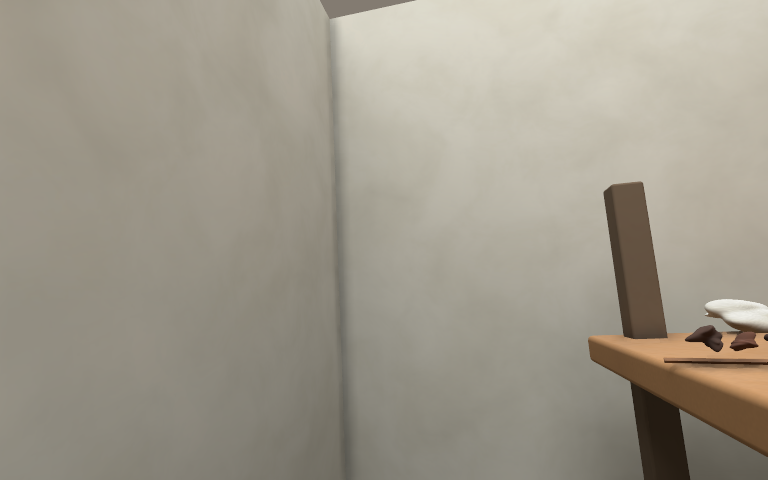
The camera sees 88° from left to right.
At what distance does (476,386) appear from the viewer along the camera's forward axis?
1.075 m

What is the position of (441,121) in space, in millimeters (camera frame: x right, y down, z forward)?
(174, -360, 1201)

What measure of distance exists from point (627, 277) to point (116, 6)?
933mm

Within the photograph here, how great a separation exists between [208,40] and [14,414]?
58.5 cm

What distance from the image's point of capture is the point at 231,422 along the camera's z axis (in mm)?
639

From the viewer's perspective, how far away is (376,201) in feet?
3.978

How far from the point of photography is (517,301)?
1.081m

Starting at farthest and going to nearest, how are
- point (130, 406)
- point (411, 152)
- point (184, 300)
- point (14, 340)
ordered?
point (411, 152), point (184, 300), point (130, 406), point (14, 340)

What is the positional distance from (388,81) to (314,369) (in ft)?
2.921

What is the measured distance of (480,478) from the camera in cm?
104.1

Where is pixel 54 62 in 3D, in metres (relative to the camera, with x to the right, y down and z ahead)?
(-0.339, -0.183, 0.408)

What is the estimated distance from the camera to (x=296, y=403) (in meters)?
0.865

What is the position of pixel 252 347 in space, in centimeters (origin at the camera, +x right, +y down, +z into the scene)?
(-23.8, 19.5, 71.7)

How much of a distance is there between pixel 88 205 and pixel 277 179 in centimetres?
45.6

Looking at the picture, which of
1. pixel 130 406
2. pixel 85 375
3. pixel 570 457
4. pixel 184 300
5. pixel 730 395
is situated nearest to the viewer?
pixel 730 395

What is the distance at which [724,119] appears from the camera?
102.9cm

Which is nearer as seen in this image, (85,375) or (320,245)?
(85,375)

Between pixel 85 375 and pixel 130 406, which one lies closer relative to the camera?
pixel 85 375

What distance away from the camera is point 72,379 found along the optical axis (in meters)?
0.398

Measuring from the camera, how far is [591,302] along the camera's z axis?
104.0 centimetres

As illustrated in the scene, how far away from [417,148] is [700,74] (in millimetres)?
775

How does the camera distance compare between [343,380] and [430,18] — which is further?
[430,18]

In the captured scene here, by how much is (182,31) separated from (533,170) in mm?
902
